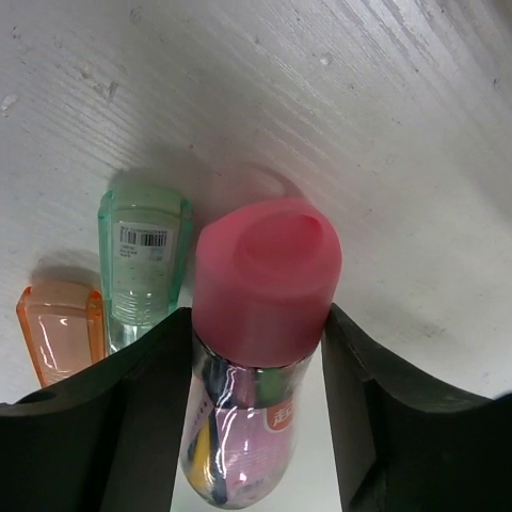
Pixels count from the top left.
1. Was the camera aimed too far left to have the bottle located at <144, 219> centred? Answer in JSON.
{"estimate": "no"}
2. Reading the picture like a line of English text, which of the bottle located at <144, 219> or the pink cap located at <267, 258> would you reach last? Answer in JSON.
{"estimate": "the pink cap"}
